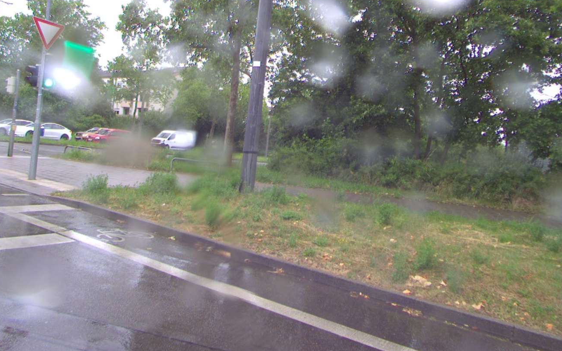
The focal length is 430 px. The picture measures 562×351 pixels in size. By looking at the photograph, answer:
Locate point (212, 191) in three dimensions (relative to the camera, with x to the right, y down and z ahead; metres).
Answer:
(-1.40, 0.30, 8.74)

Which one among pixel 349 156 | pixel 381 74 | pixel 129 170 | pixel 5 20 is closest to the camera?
pixel 129 170

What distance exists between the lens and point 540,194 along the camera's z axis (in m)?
13.6

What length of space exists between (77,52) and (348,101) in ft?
111

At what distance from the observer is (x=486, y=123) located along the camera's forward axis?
15530 mm

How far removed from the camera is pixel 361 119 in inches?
661

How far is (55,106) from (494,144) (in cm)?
5652

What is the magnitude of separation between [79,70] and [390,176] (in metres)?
42.6

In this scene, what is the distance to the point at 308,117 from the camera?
1226 inches

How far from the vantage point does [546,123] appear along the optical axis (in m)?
14.0

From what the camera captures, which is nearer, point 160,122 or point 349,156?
point 349,156

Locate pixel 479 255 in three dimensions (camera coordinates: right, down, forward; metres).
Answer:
(2.86, 1.11, 6.33)

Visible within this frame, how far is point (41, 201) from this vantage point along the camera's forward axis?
8.37 m

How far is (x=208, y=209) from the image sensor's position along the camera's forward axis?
7820 millimetres

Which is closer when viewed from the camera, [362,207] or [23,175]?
[362,207]

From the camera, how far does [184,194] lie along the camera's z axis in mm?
9597

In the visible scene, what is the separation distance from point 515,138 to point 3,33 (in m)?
42.4

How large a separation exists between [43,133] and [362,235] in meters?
31.3

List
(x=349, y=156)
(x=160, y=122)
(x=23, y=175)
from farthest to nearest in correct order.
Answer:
1. (x=160, y=122)
2. (x=349, y=156)
3. (x=23, y=175)

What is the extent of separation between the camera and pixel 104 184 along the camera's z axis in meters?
9.33

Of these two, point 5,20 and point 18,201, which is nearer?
point 18,201

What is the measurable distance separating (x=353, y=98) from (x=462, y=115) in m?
4.34

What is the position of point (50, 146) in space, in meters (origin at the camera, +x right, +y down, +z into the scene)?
(-14.30, -1.75, 26.10)
